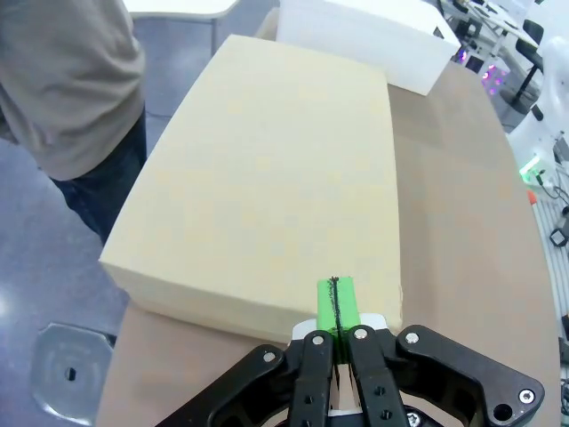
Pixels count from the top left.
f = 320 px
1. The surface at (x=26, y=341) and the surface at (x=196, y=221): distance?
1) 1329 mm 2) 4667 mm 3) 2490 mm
1
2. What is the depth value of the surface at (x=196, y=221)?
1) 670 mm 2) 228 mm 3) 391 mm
2
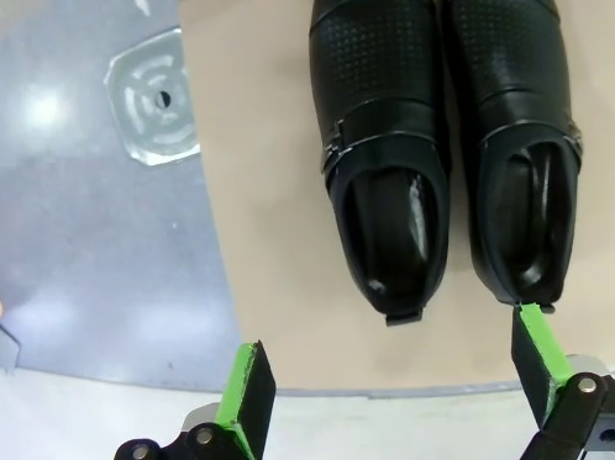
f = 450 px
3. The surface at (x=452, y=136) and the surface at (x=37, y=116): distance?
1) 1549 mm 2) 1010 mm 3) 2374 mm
1
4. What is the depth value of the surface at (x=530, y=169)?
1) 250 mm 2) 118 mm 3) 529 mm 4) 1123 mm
1
